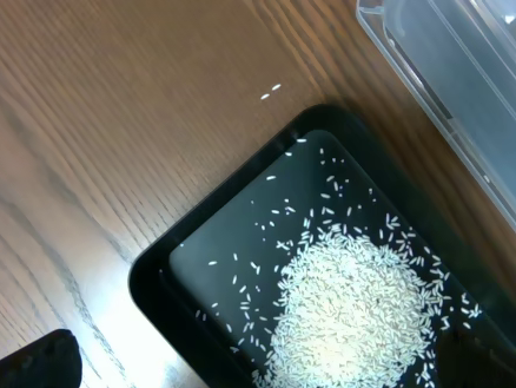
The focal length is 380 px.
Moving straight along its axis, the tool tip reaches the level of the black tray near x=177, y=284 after 16.5 cm.
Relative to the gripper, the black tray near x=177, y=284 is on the left.
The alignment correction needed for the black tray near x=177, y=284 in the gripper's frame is 5.8 cm left and 10.4 cm down.
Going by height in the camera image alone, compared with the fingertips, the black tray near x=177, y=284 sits higher.
